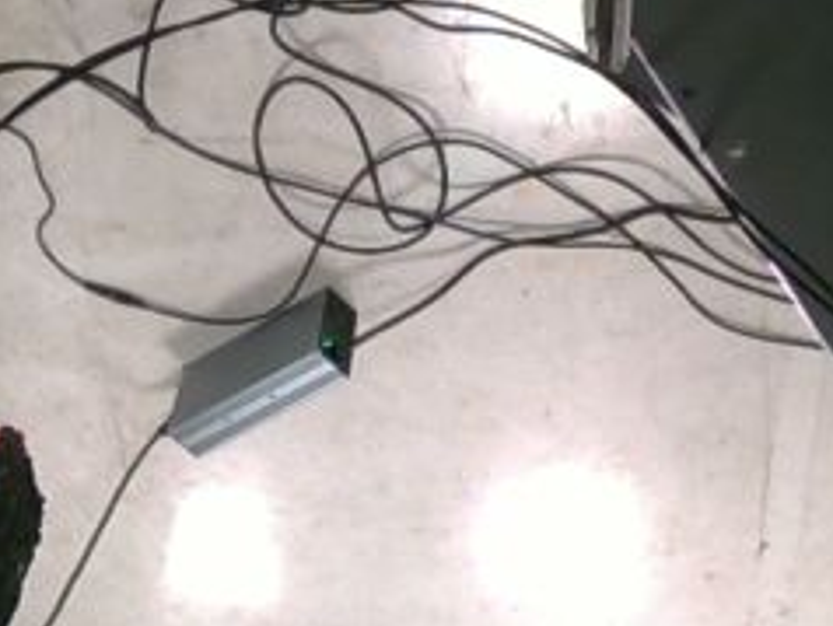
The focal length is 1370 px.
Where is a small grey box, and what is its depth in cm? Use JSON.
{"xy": [295, 354], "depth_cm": 136.4}
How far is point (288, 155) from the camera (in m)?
1.330
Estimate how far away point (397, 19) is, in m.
1.236
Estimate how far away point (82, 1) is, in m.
1.231
